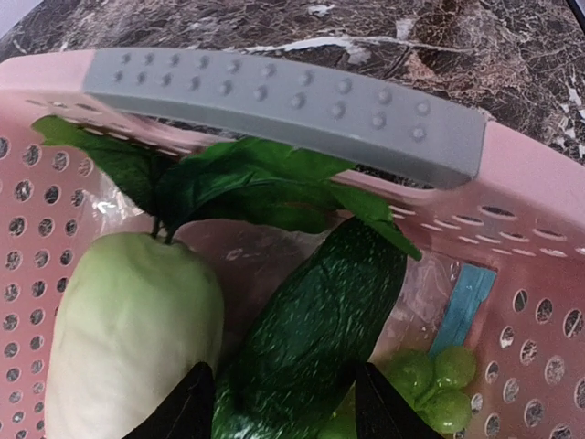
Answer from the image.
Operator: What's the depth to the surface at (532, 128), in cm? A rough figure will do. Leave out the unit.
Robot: 11
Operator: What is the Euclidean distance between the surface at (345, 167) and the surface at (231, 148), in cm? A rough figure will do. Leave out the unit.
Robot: 3
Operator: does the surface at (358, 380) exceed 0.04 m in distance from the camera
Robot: Yes
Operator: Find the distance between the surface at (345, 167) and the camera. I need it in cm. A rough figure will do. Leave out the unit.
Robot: 7
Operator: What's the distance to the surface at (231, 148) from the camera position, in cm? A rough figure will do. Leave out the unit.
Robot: 8
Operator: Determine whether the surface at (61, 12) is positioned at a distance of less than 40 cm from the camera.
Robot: Yes
